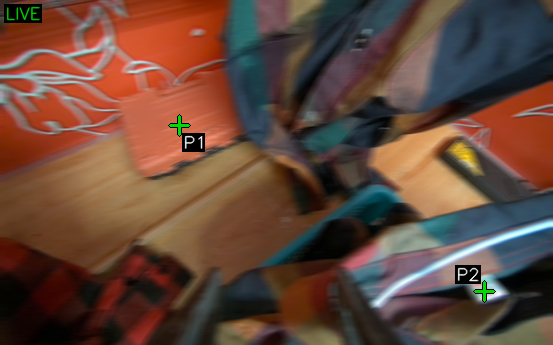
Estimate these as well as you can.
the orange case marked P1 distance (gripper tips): 15 in
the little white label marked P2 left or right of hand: Right
